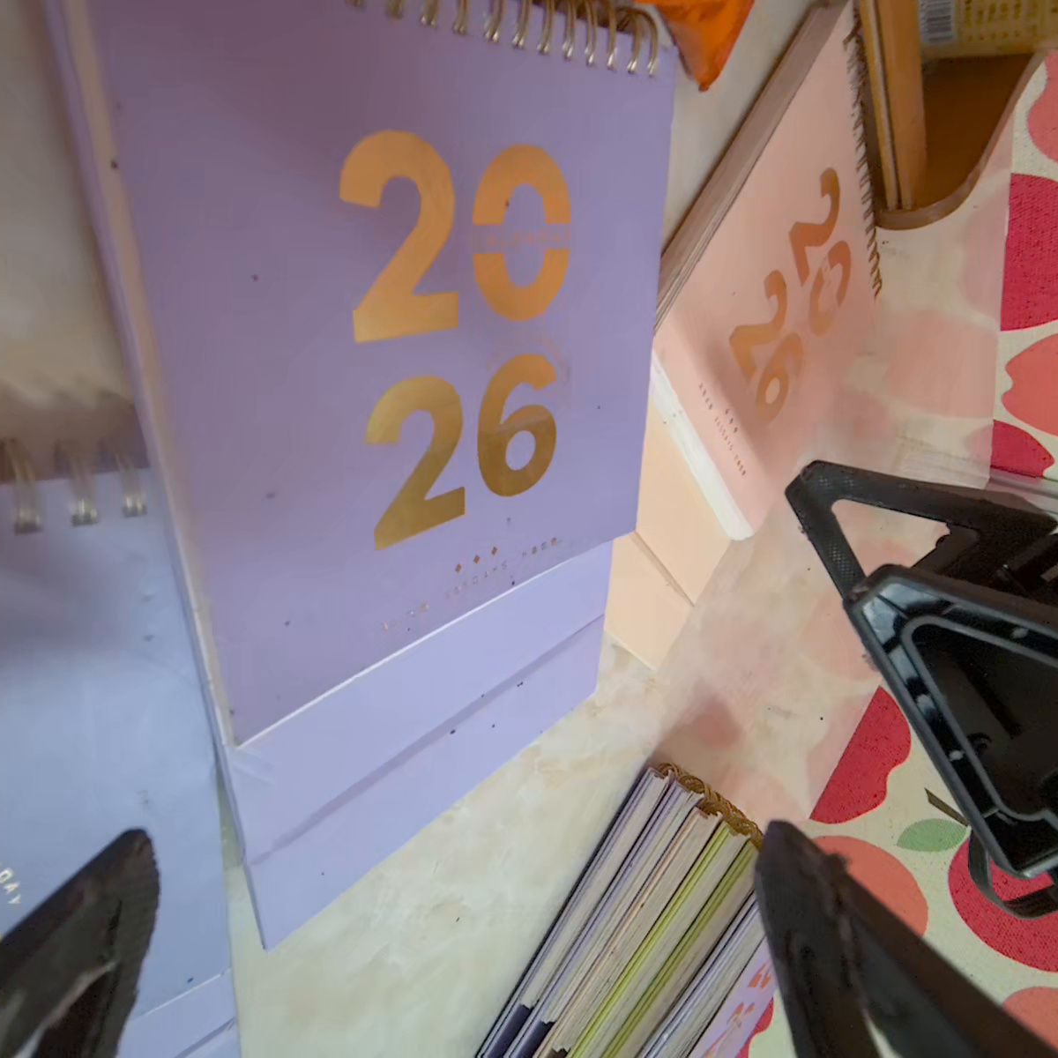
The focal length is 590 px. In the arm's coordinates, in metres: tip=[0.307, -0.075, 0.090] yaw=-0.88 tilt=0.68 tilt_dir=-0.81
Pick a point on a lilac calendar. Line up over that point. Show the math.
Lilac calendar: pixel (373, 182)
Spot straight below the gripper: (283, 657)
Offset right in the image ≈ 0.031 m
Offset up in the image ≈ 0.094 m
Image right, in the arm's axes = (cos(yaw), sin(yaw)) = (cos(-0.88), sin(-0.88)) = (0.637, -0.771)
Image up, in the arm's axes = (-sin(yaw), cos(yaw)) = (0.771, 0.637)
Move = offset right × image right + offset up × image up = 0.031 × (0.637, -0.771) + 0.094 × (0.771, 0.637) = (0.092, 0.036) m
New position = tip + move = (0.307, -0.075) + (0.092, 0.036) = (0.399, -0.039) m
Length of the move = √(0.092² + 0.036²) = 0.099 m
Lined up before moving (within 0.02 m)? 0.099 ≥ 0.02, so no
